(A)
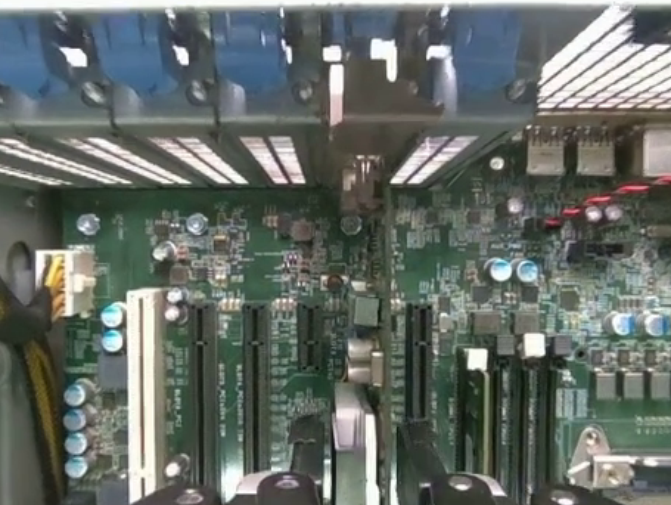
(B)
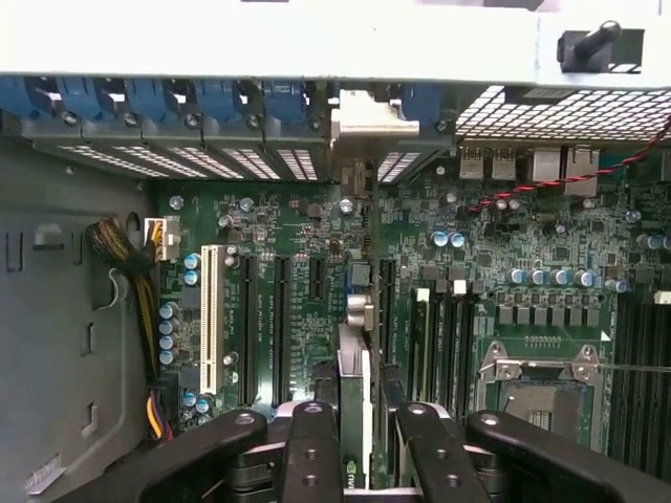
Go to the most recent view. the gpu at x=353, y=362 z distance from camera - 0.143m
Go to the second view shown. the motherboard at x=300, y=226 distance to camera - 0.244m
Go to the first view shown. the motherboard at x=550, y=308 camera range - 0.221m
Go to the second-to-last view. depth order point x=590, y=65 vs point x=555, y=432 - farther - point x=555, y=432
